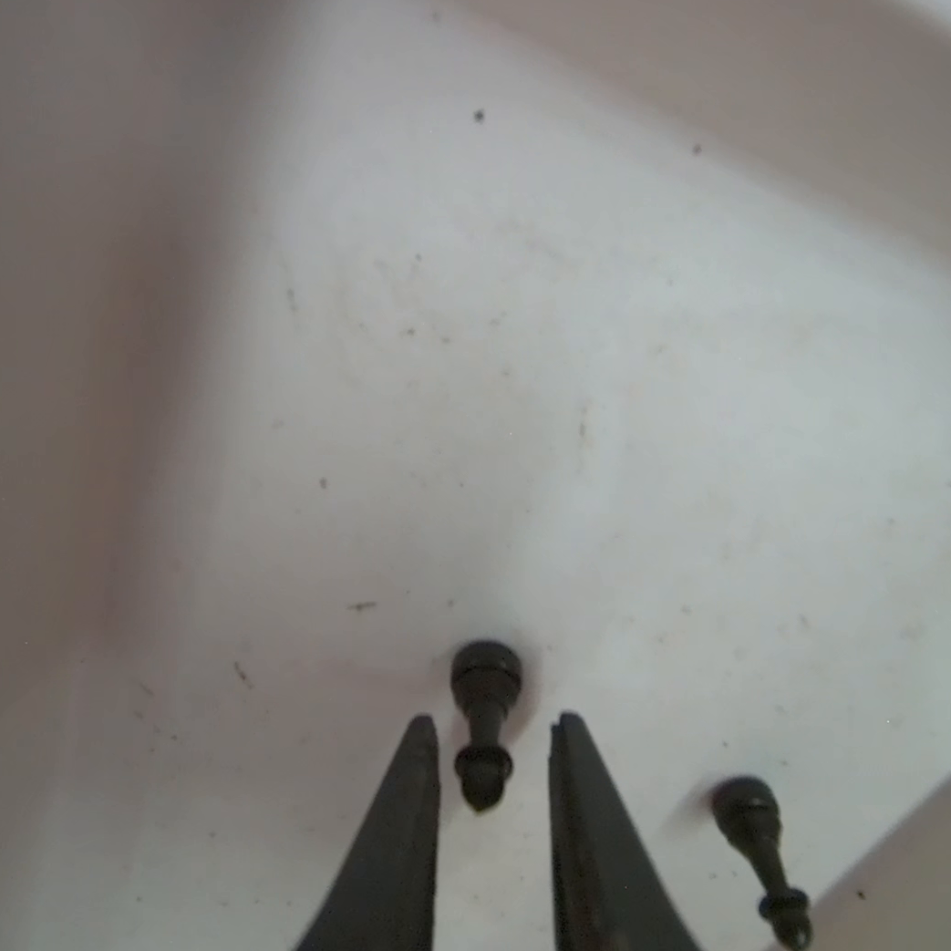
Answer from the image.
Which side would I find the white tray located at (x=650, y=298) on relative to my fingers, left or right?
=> right
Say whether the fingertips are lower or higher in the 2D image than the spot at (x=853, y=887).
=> higher
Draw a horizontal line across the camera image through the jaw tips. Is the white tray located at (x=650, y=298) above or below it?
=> above
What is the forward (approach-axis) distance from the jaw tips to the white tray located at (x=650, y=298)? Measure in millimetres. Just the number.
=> 15
